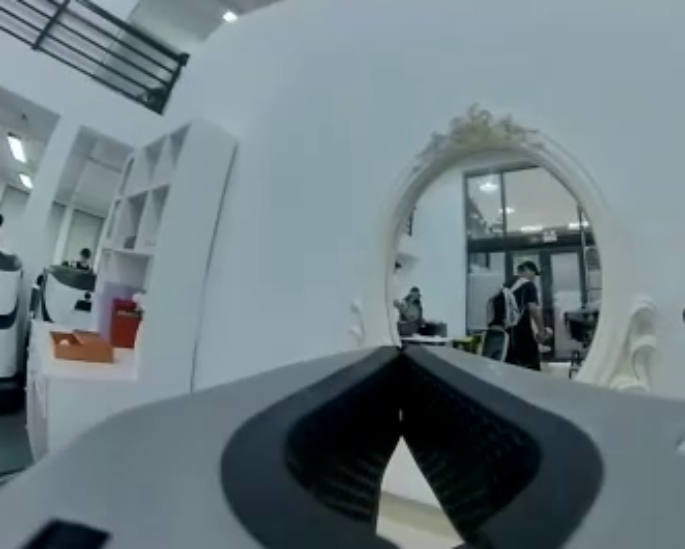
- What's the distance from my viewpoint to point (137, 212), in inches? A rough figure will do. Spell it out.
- sixty-eight inches
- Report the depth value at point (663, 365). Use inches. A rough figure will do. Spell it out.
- sixteen inches
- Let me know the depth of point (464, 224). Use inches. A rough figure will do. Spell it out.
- twenty-seven inches
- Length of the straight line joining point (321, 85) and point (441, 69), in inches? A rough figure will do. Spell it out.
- twenty-three inches
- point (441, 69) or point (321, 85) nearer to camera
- point (441, 69)
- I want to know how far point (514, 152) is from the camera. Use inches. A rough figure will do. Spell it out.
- twenty-two inches
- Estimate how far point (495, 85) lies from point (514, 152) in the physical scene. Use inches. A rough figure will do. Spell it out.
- ten inches
